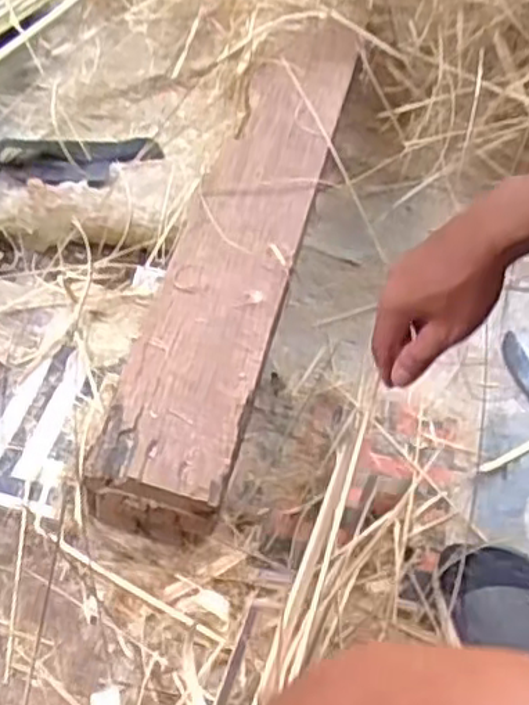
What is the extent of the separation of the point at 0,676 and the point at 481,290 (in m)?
0.456

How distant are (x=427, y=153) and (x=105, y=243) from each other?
1.221 ft

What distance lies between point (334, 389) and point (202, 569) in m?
0.233

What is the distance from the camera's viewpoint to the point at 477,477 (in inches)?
29.66

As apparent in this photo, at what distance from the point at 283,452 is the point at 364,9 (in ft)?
1.768

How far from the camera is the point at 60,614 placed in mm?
646

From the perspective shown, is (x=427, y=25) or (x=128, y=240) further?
(x=427, y=25)

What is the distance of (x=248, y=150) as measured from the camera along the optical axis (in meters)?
0.847

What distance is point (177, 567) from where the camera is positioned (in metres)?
0.653

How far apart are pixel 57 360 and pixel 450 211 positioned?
20.13 inches

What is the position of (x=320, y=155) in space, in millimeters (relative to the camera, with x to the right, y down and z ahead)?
(56, -200, 860)

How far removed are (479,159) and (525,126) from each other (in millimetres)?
57

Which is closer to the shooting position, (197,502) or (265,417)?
(197,502)

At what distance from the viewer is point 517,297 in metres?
0.909

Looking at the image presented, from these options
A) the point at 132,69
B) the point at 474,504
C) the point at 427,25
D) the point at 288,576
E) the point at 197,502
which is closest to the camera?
the point at 197,502

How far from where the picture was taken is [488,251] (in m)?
0.533

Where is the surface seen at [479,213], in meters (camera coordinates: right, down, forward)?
(0.134, -0.086, 0.530)

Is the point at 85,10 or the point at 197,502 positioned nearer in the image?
the point at 197,502

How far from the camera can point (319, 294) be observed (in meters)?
0.902

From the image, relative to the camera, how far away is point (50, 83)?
3.534ft

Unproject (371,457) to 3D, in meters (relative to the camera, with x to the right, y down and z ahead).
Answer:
(0.098, 0.097, 0.757)

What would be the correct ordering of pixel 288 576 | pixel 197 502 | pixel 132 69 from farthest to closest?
pixel 132 69
pixel 288 576
pixel 197 502

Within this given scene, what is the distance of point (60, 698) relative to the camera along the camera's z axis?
60.7cm
